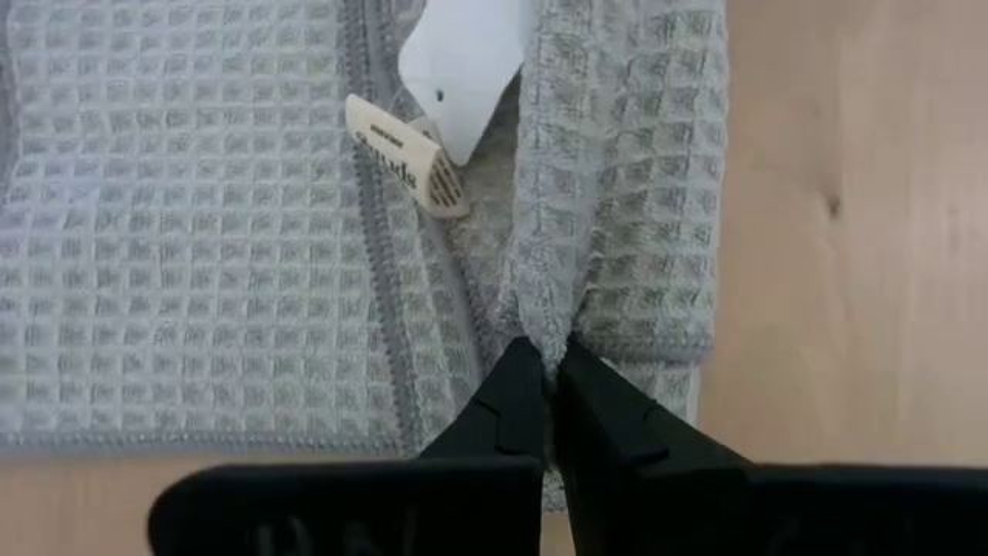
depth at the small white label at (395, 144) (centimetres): 12
